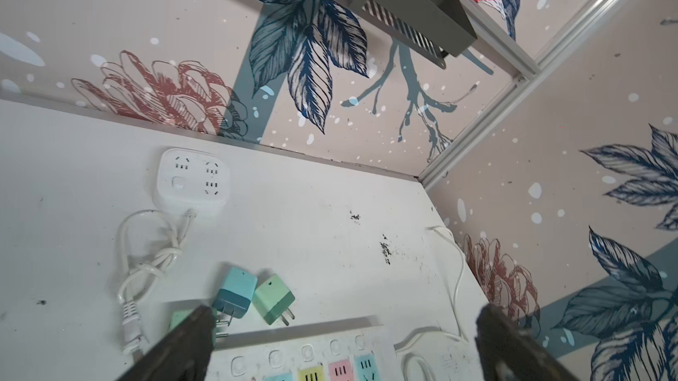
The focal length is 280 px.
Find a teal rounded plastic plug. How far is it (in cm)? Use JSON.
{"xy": [235, 294], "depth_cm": 34.3}
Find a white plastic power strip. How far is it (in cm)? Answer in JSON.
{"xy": [358, 375], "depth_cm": 35.8}
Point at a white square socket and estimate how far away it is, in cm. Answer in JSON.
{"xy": [194, 174], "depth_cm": 41.6}
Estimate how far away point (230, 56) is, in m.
0.479
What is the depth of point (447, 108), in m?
0.750
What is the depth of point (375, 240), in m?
0.590
